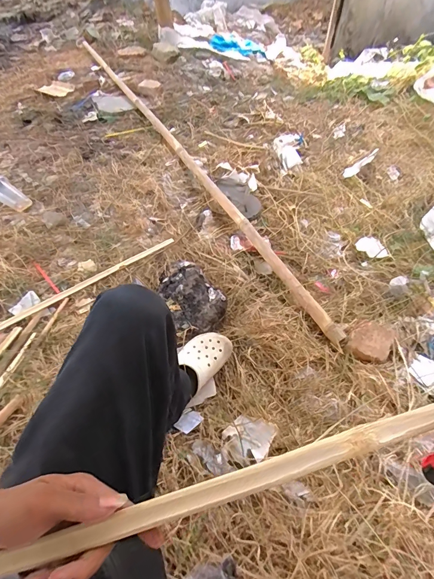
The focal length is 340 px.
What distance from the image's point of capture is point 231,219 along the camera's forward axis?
47.28 inches

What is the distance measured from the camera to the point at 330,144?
1443mm

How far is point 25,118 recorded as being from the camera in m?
1.691

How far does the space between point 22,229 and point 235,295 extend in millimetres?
757

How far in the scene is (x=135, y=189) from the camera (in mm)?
1287

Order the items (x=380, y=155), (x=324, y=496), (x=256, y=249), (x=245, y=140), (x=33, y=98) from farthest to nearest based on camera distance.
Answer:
(x=33, y=98) → (x=245, y=140) → (x=380, y=155) → (x=256, y=249) → (x=324, y=496)

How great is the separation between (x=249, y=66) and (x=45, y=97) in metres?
1.329

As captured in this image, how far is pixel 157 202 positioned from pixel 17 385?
761 millimetres

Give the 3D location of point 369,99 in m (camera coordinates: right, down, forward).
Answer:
(0.734, -0.912, 1.622)

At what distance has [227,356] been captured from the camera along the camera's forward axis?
0.845 m

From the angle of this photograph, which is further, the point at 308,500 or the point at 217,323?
the point at 217,323

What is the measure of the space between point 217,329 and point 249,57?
2283 millimetres

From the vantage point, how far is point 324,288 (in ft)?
3.347

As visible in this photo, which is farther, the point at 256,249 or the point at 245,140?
the point at 245,140

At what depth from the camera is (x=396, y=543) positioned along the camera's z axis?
60.1 cm

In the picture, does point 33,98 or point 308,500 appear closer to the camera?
point 308,500

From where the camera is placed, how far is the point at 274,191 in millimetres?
1286

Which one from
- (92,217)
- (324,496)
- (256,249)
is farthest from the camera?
(92,217)

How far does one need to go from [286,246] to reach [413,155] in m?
0.697

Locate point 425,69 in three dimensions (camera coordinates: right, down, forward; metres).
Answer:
(1.002, -1.057, 1.622)

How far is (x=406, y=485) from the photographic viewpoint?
0.648 metres

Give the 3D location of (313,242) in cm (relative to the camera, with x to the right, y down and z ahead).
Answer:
(32.6, -15.8, 113.8)

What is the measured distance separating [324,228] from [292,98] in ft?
3.388
